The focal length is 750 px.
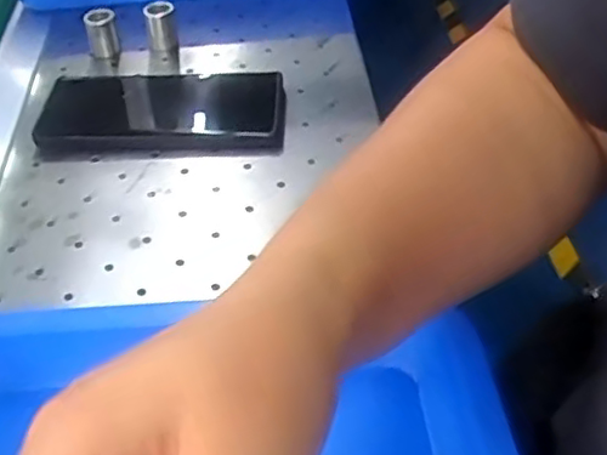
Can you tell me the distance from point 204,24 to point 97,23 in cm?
8.8

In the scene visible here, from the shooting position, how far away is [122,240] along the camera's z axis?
0.419 m

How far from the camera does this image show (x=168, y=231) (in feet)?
1.393

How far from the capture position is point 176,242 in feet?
1.371

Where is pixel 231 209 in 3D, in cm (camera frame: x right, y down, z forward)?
(-4.3, -1.1, 43.5)

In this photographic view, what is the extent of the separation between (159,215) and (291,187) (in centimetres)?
8.0

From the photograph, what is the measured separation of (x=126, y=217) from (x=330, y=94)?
17.0cm

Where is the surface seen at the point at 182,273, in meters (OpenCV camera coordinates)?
(-0.066, 0.025, 0.401)

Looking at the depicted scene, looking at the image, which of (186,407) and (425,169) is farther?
(425,169)

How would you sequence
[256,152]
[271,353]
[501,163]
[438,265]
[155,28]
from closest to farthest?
[271,353] → [438,265] → [501,163] → [256,152] → [155,28]

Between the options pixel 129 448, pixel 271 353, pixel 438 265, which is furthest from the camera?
pixel 438 265

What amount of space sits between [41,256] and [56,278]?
0.020 m

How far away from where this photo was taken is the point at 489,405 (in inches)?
11.79

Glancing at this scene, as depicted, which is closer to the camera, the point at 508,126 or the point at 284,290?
the point at 284,290

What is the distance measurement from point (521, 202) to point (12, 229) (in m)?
0.282

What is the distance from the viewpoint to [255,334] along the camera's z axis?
0.186 meters

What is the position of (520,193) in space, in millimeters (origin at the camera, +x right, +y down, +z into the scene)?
(83, -13, 302)

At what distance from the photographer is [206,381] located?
17.3cm

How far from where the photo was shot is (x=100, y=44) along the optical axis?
1.843ft

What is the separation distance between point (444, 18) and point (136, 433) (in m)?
2.000

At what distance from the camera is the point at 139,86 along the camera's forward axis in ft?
1.692

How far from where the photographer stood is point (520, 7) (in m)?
0.322
